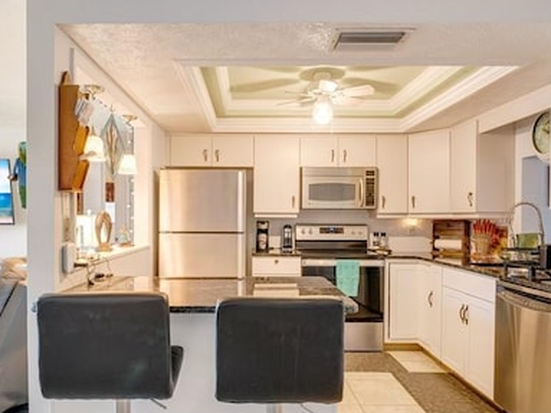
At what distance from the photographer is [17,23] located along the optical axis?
247 cm

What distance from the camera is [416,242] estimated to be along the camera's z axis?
4.98 meters

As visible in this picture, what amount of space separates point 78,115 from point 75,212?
0.48 metres

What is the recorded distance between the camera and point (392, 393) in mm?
3285

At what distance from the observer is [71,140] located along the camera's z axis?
1.97m

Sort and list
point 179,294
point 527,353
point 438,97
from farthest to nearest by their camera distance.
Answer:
point 438,97 → point 527,353 → point 179,294

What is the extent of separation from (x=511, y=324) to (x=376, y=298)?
5.44ft

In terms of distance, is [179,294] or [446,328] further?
[446,328]

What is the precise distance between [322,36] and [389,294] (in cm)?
283

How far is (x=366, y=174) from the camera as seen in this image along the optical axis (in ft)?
15.2

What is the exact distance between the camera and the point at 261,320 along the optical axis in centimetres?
150

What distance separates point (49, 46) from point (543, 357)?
9.52 feet

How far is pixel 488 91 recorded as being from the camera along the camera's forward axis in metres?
3.13

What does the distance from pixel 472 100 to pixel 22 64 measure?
317 centimetres

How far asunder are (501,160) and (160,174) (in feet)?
9.52

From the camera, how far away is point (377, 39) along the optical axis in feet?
7.37

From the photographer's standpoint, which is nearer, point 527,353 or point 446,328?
point 527,353

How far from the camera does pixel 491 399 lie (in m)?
3.04

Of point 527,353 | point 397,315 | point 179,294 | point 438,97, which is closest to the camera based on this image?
point 179,294

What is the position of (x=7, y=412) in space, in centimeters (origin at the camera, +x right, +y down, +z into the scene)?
(-172, 132, 278)

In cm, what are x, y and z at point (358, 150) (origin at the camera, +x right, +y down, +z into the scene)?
(83, -56, 467)

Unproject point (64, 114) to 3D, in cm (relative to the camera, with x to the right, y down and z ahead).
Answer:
(-92, -40, 196)

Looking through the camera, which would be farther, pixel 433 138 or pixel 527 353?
pixel 433 138
